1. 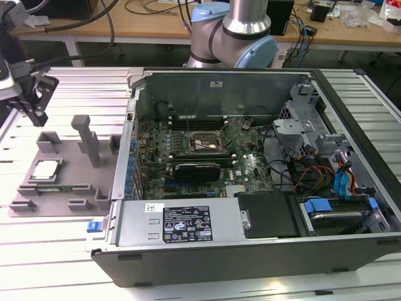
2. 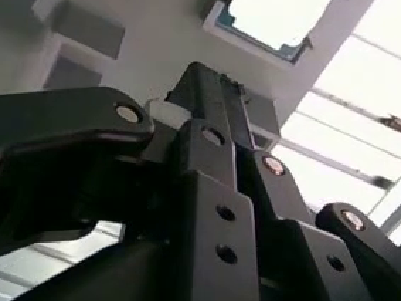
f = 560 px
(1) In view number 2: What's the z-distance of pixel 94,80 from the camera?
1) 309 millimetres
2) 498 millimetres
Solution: 1
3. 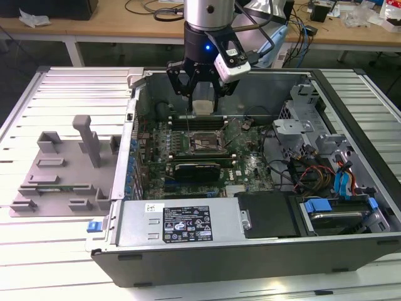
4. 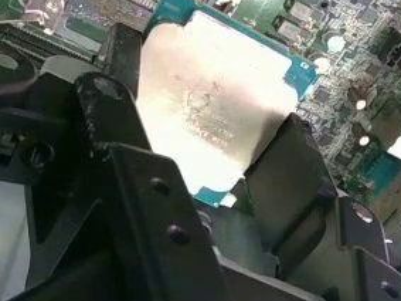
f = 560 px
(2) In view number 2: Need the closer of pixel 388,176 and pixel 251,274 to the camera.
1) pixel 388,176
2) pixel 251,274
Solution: 2
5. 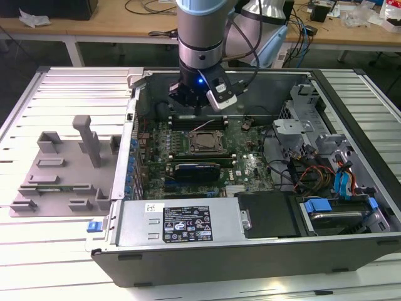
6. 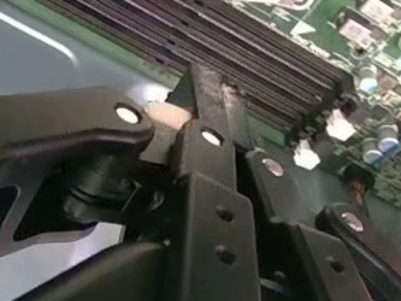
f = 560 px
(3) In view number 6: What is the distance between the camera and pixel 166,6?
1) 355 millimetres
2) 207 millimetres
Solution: 2
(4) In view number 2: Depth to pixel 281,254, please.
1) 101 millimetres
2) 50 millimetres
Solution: 1
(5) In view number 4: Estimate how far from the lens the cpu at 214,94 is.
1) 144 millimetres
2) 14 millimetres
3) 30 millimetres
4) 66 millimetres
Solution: 1
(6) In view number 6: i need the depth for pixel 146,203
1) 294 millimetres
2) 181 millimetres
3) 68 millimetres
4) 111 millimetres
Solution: 4
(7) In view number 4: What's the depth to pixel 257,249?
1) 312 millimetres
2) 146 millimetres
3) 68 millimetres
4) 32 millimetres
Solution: 1
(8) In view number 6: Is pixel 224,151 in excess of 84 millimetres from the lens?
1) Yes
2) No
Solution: 1
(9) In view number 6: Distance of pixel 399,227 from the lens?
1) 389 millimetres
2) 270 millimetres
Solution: 2
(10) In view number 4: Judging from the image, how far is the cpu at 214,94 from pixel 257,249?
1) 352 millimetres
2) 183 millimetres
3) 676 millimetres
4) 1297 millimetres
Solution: 2
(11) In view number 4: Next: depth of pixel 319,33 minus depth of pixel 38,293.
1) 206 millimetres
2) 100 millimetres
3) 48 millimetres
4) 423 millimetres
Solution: 1
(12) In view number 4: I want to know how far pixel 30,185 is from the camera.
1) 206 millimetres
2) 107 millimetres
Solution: 2
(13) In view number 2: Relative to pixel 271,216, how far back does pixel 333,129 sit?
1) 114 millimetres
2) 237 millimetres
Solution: 2
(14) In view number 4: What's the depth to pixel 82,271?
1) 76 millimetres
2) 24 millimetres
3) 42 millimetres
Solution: 1
